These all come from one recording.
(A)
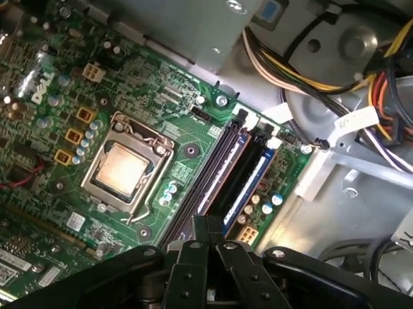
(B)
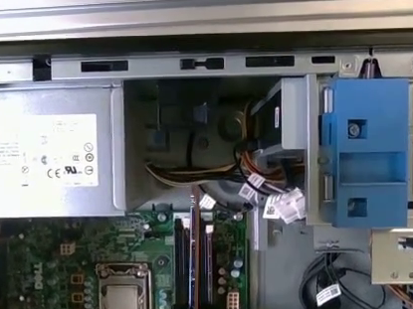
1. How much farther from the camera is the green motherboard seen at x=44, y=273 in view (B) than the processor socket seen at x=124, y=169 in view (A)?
6.9 inches
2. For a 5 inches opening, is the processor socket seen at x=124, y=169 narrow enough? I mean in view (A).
yes
